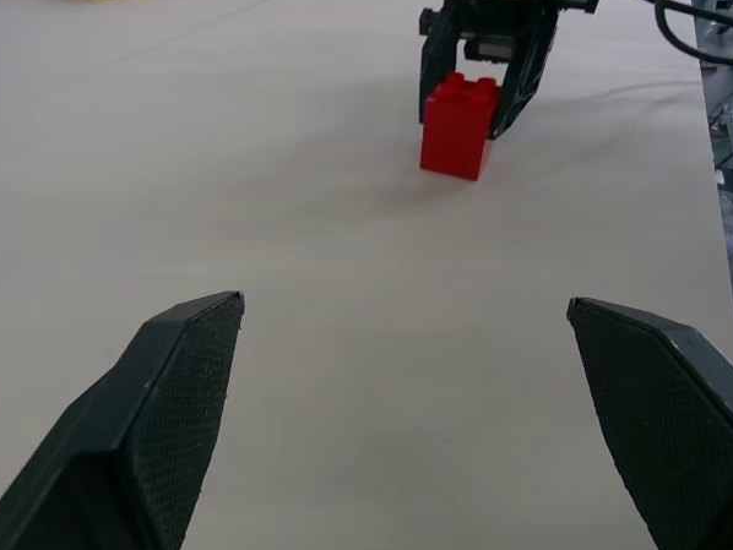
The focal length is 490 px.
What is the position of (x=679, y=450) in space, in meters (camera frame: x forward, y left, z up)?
(0.067, -0.044, -0.025)

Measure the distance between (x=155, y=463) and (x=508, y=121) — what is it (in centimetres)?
24.3

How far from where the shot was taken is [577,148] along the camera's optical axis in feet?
0.867

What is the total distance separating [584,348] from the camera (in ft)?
0.311

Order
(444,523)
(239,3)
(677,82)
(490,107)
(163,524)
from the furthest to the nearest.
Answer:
(239,3), (677,82), (490,107), (444,523), (163,524)

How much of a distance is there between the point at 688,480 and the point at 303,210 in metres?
0.191

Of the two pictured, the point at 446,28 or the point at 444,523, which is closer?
the point at 444,523

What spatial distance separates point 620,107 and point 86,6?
0.520 meters

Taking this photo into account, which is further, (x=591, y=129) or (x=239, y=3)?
(x=239, y=3)

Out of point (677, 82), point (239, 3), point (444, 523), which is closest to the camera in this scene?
point (444, 523)

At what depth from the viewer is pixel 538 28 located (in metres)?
0.257

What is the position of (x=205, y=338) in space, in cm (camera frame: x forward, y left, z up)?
(8.1, 2.7, -1.1)

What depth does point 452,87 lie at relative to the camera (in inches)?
9.71

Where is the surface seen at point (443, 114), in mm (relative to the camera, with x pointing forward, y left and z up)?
(242, -38, 81)

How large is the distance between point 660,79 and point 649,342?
0.342 metres

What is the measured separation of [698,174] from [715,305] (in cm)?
10.3

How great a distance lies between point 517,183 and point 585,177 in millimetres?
36

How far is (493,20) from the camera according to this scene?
0.265 m

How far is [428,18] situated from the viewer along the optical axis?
302mm

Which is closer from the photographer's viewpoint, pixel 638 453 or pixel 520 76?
pixel 638 453

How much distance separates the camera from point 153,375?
0.214ft

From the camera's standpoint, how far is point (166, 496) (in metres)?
0.066

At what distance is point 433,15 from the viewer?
11.84 inches
